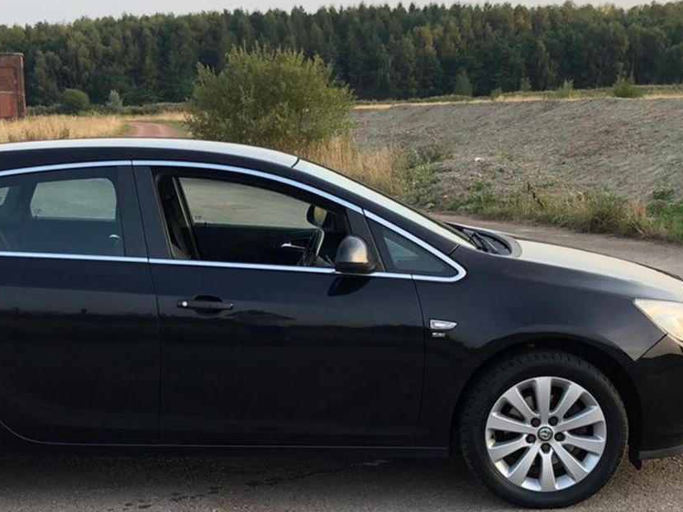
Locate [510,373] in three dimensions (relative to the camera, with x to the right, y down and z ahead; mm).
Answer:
(747, 529, 4991)

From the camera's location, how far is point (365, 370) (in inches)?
195

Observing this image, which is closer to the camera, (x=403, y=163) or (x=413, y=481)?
(x=413, y=481)

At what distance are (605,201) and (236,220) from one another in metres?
12.6

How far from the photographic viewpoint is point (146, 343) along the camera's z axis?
4.88 metres

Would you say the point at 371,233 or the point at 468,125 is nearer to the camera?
the point at 371,233

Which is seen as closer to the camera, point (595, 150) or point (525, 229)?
point (525, 229)

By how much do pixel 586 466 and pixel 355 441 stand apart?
1047 millimetres

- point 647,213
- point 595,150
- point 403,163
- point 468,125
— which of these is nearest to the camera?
point 647,213

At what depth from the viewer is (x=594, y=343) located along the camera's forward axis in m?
5.05

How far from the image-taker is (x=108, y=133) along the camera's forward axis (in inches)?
1847

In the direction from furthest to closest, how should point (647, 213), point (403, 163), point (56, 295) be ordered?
1. point (403, 163)
2. point (647, 213)
3. point (56, 295)

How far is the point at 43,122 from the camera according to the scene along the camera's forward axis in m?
49.0

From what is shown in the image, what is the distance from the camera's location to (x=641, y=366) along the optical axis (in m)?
5.10

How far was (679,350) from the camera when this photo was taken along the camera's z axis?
17.0ft

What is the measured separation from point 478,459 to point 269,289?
1.23m

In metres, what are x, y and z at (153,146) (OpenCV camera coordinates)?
(-0.90, -0.52, 5.26)

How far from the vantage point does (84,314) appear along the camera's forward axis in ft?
16.0

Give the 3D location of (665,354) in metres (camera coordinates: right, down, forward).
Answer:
(1.45, 0.45, 5.14)

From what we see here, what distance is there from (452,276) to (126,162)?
161 centimetres

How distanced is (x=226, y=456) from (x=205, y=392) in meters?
0.36

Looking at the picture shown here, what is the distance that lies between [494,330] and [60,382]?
6.44 feet

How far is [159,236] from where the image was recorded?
504cm
